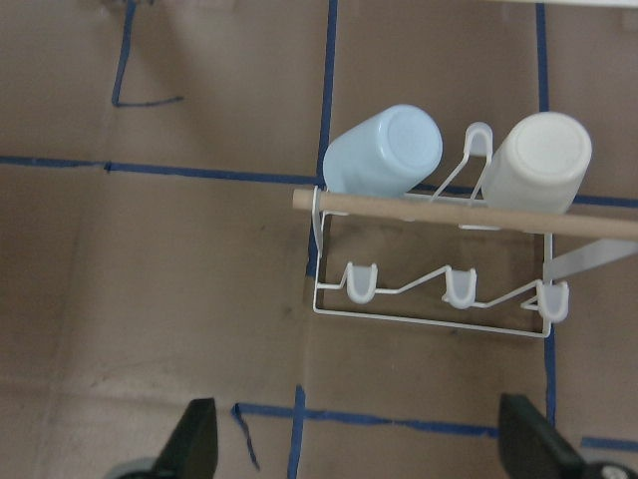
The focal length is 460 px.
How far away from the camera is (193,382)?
0.460 m

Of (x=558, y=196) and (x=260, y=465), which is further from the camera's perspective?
(x=260, y=465)

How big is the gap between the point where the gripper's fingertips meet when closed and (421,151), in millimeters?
225

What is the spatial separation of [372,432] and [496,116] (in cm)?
35.4

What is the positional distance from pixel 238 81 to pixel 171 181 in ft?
0.448

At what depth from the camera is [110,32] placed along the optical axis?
1.791 feet

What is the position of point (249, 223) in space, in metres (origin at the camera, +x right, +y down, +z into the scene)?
(-0.076, -0.018, 0.491)

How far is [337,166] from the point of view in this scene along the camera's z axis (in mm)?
375

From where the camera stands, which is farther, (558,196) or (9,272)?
(9,272)

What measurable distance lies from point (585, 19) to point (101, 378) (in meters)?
0.653

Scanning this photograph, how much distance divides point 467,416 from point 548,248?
0.185m

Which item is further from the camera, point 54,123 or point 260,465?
point 54,123

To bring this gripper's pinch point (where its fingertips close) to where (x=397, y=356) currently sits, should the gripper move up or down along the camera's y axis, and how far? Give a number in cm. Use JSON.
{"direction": "down", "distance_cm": 5.8}

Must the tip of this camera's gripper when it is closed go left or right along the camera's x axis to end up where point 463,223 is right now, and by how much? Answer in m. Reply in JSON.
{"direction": "right", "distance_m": 0.081}

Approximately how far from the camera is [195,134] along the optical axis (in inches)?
20.27

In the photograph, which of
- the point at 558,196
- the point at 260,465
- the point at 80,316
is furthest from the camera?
the point at 80,316

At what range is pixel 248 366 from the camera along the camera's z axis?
18.14 inches

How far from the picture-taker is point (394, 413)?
1.465 feet

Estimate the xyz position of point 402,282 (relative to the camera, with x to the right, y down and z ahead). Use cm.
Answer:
(8.2, 4.4, 47.1)

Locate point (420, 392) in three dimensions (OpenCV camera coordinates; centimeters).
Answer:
(9.6, 14.8, 44.9)

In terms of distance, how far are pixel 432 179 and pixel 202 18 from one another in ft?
1.075

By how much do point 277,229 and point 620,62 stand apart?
421mm

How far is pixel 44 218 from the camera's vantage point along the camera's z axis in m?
0.501

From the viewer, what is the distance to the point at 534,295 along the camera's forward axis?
462mm

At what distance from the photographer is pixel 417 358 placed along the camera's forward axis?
456 mm

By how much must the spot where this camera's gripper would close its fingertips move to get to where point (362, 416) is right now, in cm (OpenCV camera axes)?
(2.8, 11.3, 28.7)

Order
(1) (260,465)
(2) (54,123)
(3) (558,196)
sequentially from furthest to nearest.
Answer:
(2) (54,123) > (1) (260,465) > (3) (558,196)
